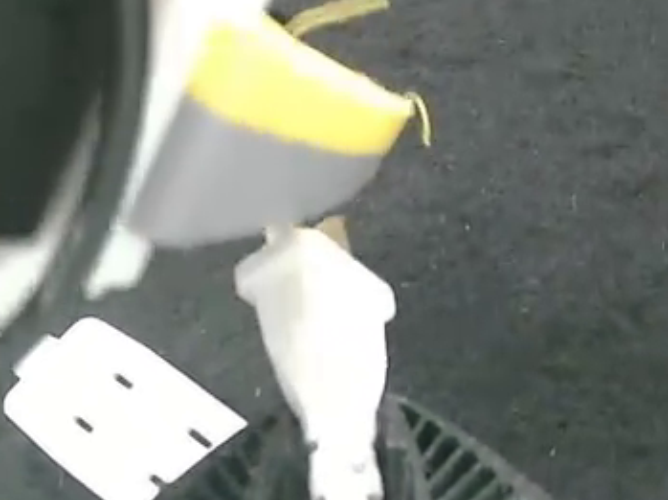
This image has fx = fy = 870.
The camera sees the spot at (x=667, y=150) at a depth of 23.5 centimetres.
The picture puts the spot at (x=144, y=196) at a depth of 9.9 centimetres.
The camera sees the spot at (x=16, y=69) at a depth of 8.5 centimetres.
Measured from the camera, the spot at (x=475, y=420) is 20.2 centimetres away.
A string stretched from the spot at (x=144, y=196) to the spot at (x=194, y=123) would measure 1.0 centimetres.
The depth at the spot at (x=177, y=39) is 9.0 centimetres.
